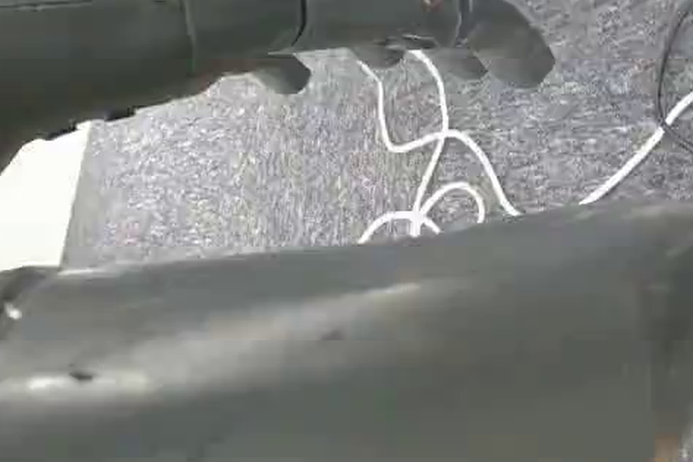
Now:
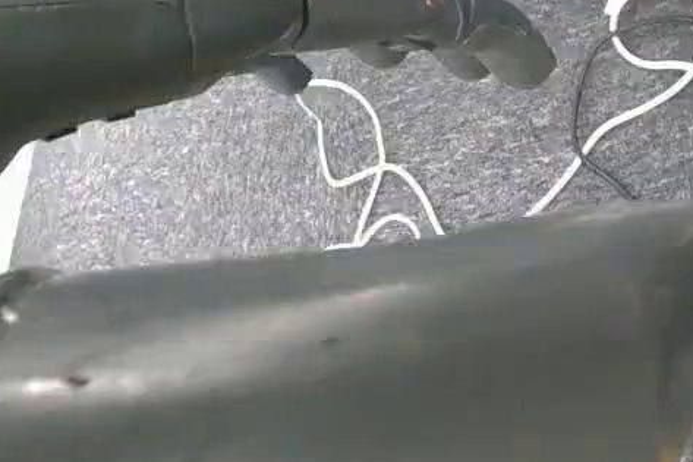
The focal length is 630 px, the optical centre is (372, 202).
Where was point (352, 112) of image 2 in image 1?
[415, 75]
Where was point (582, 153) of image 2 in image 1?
[665, 123]
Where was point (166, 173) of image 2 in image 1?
[222, 135]
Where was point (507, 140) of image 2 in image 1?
[581, 107]
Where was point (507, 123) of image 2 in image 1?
[582, 90]
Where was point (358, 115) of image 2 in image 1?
[421, 78]
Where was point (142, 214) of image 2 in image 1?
[197, 176]
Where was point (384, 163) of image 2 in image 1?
[447, 129]
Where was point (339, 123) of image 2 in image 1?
[400, 87]
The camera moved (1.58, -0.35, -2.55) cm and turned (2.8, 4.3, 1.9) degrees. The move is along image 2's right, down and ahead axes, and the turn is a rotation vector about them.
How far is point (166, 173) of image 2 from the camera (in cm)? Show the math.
Match in image 1: (222, 135)
Lens distortion: small
Without the rotation = (222, 135) rotated by (-2.8, -4.3, -1.9) degrees = (170, 171)
Parallax in x = 170 - 166 = 4 px, too small to triangulate
Estimated depth ≈ 114.5 cm
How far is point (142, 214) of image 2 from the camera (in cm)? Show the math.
Match in image 1: (197, 176)
Lens distortion: small
Without the rotation = (197, 176) rotated by (-2.8, -4.3, -1.9) degrees = (145, 213)
Parallax in x = 145 - 142 = 3 px, too small to triangulate
Estimated depth ≈ 116.9 cm
